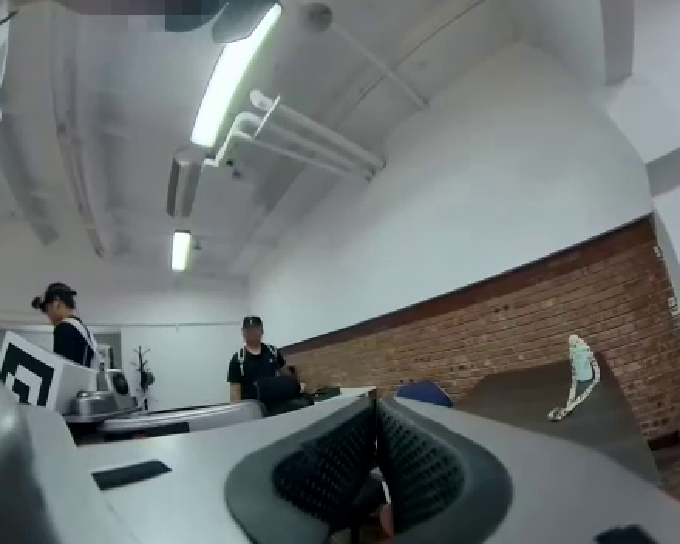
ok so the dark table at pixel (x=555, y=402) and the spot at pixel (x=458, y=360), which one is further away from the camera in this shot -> the spot at pixel (x=458, y=360)
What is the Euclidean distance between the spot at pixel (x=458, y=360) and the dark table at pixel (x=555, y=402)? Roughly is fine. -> roughly 1.1 m
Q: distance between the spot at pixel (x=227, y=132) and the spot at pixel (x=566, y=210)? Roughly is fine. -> roughly 2.7 m
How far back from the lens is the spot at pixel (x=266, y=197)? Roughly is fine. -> roughly 3.3 m
